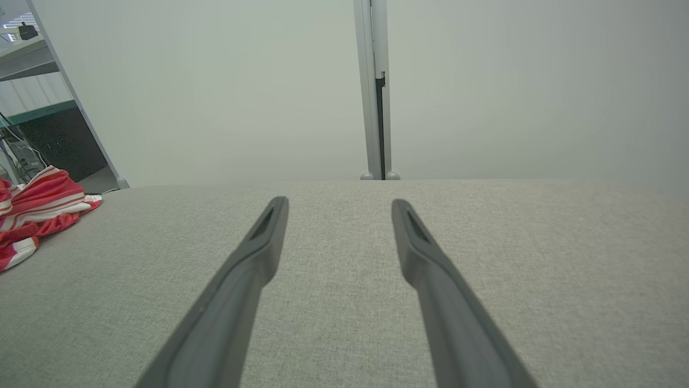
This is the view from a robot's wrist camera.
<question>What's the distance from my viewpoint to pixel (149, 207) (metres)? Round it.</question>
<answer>0.44 m.</answer>
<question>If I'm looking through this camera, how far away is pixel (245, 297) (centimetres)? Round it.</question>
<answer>7 cm.</answer>
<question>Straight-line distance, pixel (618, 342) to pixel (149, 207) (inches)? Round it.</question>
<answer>23 in.</answer>
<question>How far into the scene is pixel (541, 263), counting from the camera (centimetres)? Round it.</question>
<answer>23 cm.</answer>
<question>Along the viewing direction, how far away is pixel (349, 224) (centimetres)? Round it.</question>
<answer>32 cm.</answer>
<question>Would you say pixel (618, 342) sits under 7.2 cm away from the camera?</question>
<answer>No.</answer>
